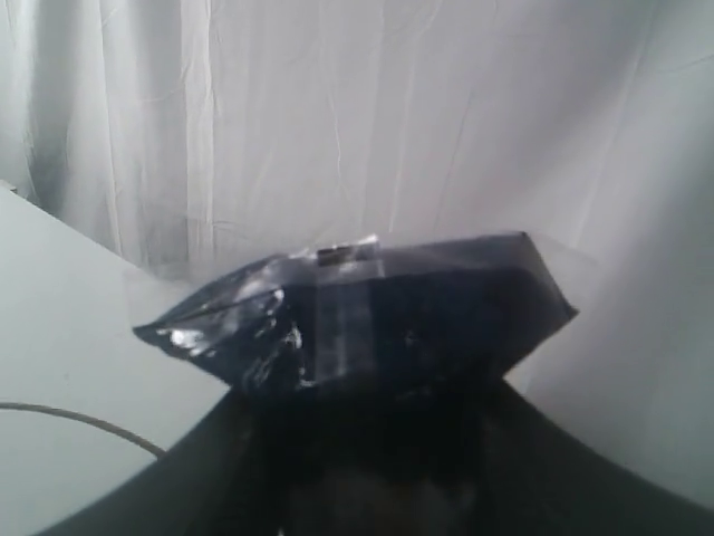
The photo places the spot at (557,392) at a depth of 24.1 inches.
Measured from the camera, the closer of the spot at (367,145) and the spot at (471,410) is the spot at (471,410).
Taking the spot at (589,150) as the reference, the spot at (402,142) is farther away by 4.4 inches.
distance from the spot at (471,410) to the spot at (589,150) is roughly 18.4 inches
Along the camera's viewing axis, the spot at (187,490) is 2.8 inches out.
